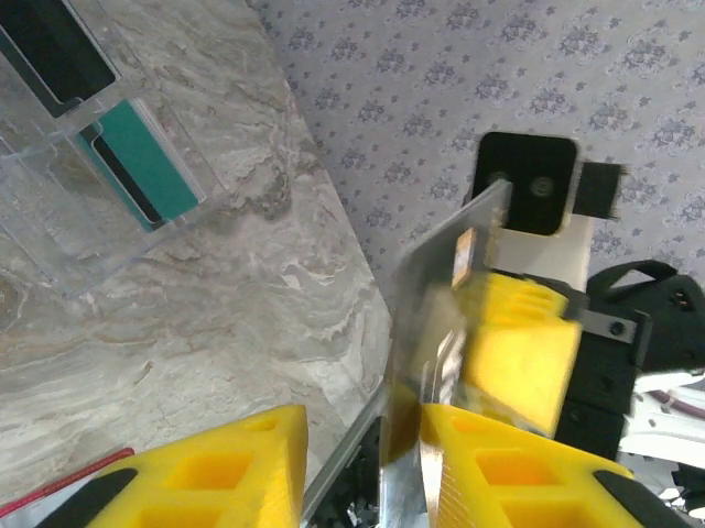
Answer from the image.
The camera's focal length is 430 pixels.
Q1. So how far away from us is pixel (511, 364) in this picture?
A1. Maybe 11.7 cm.

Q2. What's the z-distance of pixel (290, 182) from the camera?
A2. Estimated at 63.6 cm.

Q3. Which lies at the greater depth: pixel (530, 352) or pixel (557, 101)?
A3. It's pixel (557, 101).

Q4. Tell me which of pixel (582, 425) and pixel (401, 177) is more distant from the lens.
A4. Pixel (401, 177) sits farther back.

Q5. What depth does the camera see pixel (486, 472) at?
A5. About 7.0 cm.

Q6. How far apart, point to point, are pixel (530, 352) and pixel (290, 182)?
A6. Just about 55.7 cm.

